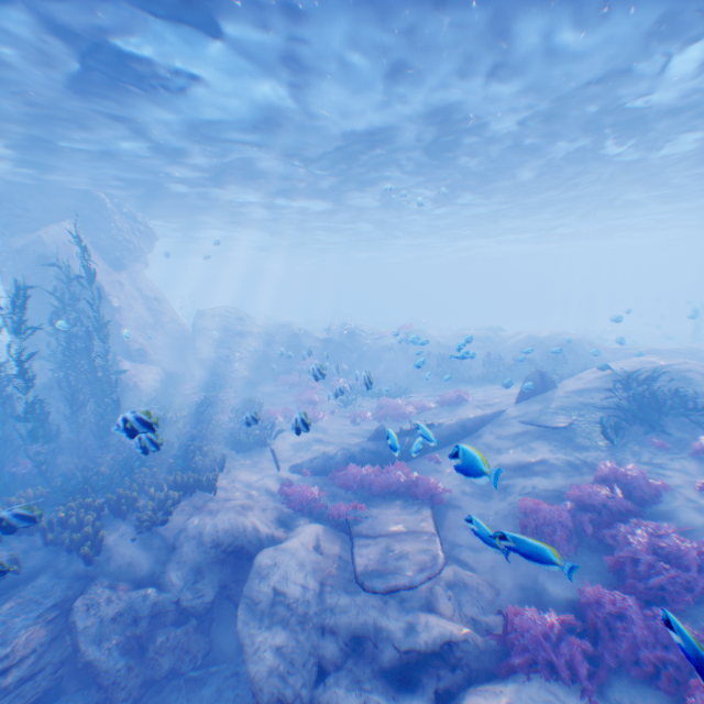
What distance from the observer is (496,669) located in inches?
247

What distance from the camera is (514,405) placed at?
1333 centimetres

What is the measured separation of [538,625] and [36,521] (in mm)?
9241

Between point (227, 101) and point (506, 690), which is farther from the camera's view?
point (227, 101)

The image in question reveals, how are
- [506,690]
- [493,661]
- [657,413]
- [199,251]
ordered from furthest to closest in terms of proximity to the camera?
1. [199,251]
2. [657,413]
3. [493,661]
4. [506,690]

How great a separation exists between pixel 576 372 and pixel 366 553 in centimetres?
1646

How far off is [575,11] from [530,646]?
46.2 ft

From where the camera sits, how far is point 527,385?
1346 centimetres

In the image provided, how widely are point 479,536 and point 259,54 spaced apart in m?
12.6

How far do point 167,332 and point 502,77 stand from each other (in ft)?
74.4

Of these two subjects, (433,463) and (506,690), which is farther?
(433,463)

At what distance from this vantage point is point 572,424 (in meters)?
11.2

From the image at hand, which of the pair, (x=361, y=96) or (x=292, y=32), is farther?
(x=361, y=96)

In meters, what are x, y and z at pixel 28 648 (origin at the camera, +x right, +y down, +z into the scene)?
(-6.14, 5.62, 6.68)

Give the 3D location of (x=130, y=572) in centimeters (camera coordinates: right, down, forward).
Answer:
(-519, 516, 823)

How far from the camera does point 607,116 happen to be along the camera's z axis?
14234 millimetres

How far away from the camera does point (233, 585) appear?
8.59 m

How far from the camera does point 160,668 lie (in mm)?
7492

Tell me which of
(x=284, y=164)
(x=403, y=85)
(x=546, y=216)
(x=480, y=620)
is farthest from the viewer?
(x=546, y=216)

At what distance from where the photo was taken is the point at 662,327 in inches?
1861

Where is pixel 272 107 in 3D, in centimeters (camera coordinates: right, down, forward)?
(-283, -869, 1250)

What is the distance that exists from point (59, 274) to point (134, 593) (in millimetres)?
16220

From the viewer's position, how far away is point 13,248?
17750mm
